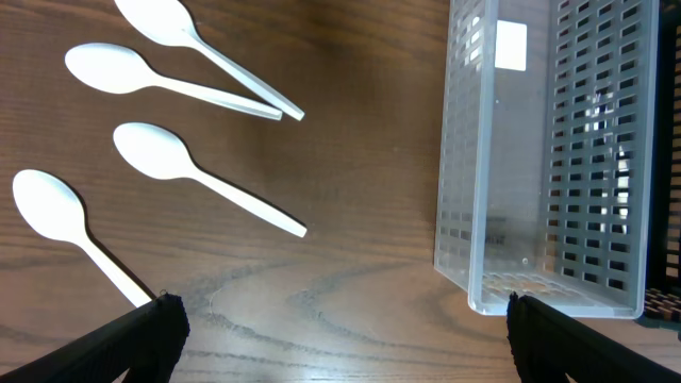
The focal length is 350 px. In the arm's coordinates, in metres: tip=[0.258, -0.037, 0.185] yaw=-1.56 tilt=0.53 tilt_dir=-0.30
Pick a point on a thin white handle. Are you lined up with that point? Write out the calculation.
Thin white handle: at (239, 197)
Spot straight below the gripper: (300, 243)
Offset right in the image ≈ -0.050 m
Offset up in the image ≈ 0.038 m
Image right, in the arm's axes = (cos(yaw), sin(yaw)) = (cos(-1.56), sin(-1.56)) = (0.011, -1.000)
Image up, in the arm's axes = (-sin(yaw), cos(yaw)) = (1.000, 0.011)
Move = offset right * image right + offset up * image up = -0.050 * (0.011, -1.000) + 0.038 * (1.000, 0.011) = (0.037, 0.050) m
New position = tip + move = (0.258, -0.037) + (0.037, 0.050) = (0.295, 0.013) m
Distance to move = sqrt(0.037^2 + 0.050^2) = 0.062 m
Lined up (within 0.02 m)? 0.062 >= 0.02, so no
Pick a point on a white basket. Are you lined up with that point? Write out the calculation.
White basket: at (545, 196)
Spot straight below the gripper: (300, 243)
Offset right in the image ≈ 0.225 m
Offset up in the image ≈ 0.042 m
Image right, in the arm's axes = (cos(yaw), sin(yaw)) = (cos(-1.56), sin(-1.56)) = (0.011, -1.000)
Image up, in the arm's axes = (-sin(yaw), cos(yaw)) = (1.000, 0.011)
Move = offset right * image right + offset up * image up = 0.225 * (0.011, -1.000) + 0.042 * (1.000, 0.011) = (0.044, -0.225) m
New position = tip + move = (0.258, -0.037) + (0.044, -0.225) = (0.302, -0.262) m
Distance to move = sqrt(0.044^2 + (-0.225)^2) = 0.229 m
Lined up (within 0.02 m)? 0.229 >= 0.02, so no
